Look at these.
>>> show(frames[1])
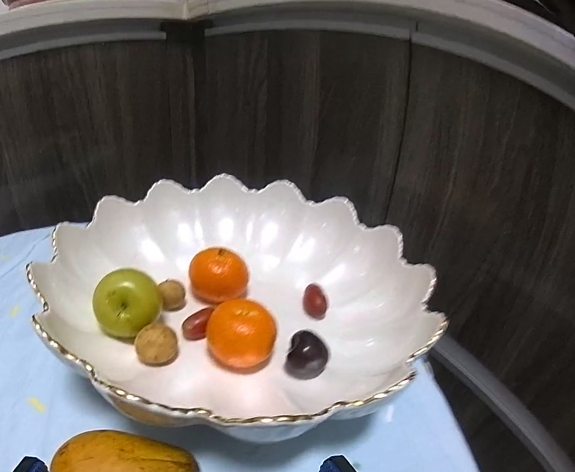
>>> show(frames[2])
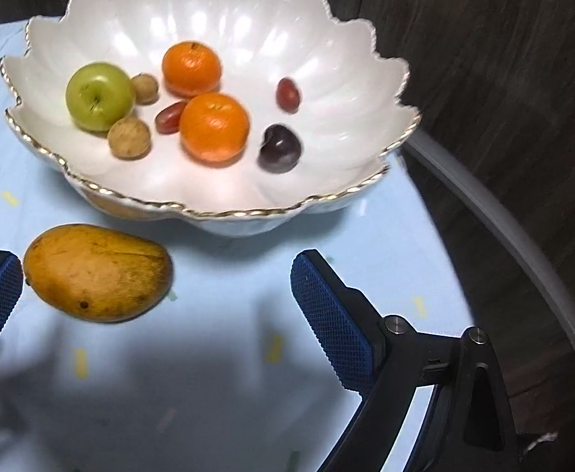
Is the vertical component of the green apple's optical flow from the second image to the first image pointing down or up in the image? Down.
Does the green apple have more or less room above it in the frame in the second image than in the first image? Less.
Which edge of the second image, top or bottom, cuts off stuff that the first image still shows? Top.
